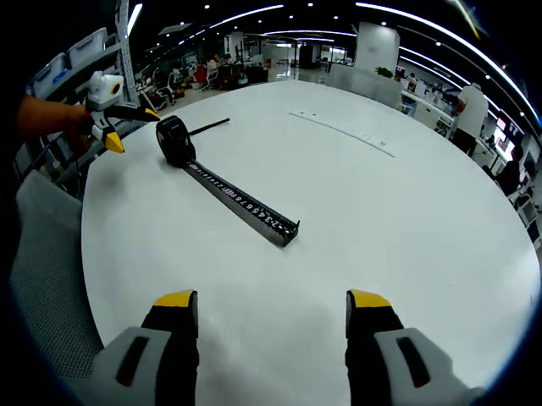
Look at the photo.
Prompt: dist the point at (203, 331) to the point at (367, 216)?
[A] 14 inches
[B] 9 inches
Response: B

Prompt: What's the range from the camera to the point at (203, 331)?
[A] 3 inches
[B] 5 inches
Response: B

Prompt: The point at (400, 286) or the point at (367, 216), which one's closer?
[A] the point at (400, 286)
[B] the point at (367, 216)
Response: A

